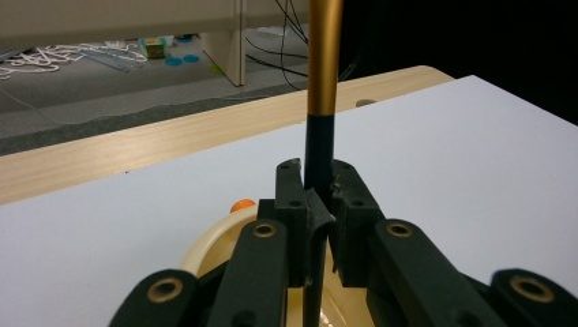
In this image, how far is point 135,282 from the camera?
20.7cm

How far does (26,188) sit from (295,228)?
1.062 feet

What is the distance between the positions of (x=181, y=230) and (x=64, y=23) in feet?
4.320

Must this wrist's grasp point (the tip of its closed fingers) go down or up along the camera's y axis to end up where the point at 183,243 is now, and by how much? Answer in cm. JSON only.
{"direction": "down", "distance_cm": 5.5}

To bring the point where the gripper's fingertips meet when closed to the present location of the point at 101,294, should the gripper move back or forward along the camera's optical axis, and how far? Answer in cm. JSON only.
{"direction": "forward", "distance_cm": 8.5}

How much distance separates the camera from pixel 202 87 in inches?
65.72

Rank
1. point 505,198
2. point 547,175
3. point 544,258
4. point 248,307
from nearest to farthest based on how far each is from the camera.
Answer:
1. point 248,307
2. point 544,258
3. point 505,198
4. point 547,175

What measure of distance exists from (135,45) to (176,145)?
6.468 feet

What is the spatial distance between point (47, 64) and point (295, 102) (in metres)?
1.838

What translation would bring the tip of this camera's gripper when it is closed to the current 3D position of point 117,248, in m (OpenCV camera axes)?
(-0.140, 0.057, 0.110)

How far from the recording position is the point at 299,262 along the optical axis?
0.262ft

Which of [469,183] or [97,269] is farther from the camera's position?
[469,183]

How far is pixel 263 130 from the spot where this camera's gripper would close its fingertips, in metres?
0.286

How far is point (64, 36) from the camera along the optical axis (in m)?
1.149

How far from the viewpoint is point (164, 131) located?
0.368m

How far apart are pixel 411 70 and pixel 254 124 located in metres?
0.372

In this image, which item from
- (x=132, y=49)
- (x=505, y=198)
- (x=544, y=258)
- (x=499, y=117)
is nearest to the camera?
(x=544, y=258)

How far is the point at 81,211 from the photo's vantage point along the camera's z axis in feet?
0.802

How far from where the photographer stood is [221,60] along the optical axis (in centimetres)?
178.1

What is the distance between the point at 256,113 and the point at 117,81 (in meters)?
1.539

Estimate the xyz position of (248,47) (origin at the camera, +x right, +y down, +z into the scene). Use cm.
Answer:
(-28.5, -82.3, 208.2)

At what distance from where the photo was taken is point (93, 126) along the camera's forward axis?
1.318 meters

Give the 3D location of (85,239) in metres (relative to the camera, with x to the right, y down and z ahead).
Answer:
(-0.158, 0.058, 0.227)

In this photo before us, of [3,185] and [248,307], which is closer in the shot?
[248,307]

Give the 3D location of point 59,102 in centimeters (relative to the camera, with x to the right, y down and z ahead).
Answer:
(-110.4, -29.3, 140.9)

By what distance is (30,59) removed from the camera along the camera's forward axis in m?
1.632

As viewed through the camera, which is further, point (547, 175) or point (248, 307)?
point (547, 175)
